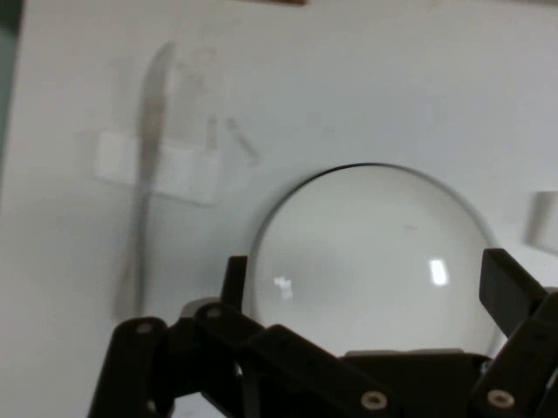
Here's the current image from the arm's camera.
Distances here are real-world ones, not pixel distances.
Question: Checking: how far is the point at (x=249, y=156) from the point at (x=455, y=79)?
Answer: About 0.176 metres

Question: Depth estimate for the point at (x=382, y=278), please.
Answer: About 0.414 metres

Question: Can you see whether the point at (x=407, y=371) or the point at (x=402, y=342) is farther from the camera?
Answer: The point at (x=402, y=342)

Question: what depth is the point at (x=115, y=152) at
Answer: About 0.443 metres

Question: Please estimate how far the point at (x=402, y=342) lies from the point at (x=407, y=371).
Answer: About 0.316 metres

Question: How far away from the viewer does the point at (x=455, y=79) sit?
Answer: About 0.424 metres

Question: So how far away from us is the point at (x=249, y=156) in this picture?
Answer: About 0.431 metres

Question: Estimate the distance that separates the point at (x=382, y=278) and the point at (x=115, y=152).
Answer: About 0.242 metres

